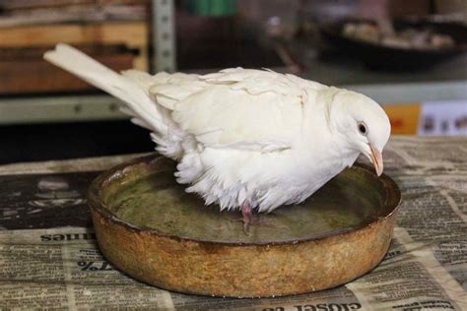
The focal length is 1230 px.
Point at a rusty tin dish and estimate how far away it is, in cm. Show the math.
Location: (222, 244)
Opposite edges: (95, 226), (390, 238)
Apparent size = √((390 - 95)² + (238 - 226)²) = 295 px
True size ≈ 23.4 cm
Distance = focal length · true size / apparent size = 1230 · 23.4 / 295 = 97.6 cm
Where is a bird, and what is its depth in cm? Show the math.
Location: (244, 129)
Opposite edges: (43, 55), (380, 158)
Apparent size = √((380 - 43)² + (158 - 55)²) = 352 px
True size ≈ 28.9 cm
Distance = focal length · true size / apparent size = 1230 · 28.9 / 352 = 101.0 cm
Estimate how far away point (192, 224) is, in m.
1.03
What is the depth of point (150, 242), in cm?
94.8
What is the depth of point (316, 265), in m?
0.95
